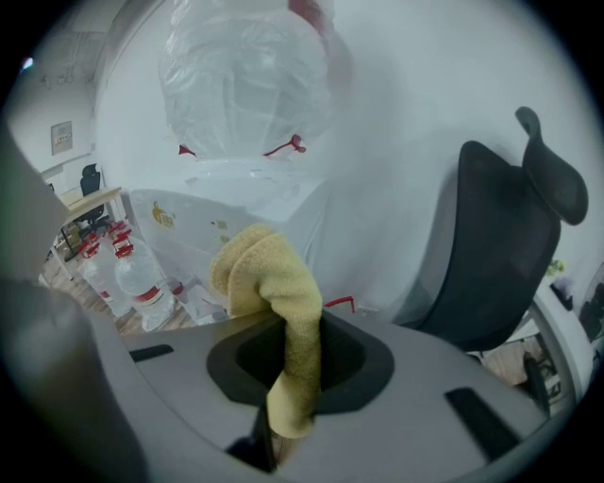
**At what distance from the camera does point x=298, y=357 appear? Roughly is fine.**
83 millimeters

**Which object lies further away from the lens, point x=383, y=302 or point x=218, y=230?**
Point x=383, y=302

**At which pixel can you see the cloth, and how far away, in mm?**
x=273, y=292, 87 millimeters

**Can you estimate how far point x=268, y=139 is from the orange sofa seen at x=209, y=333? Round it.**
I can't answer that: there isn't an orange sofa in the photo.

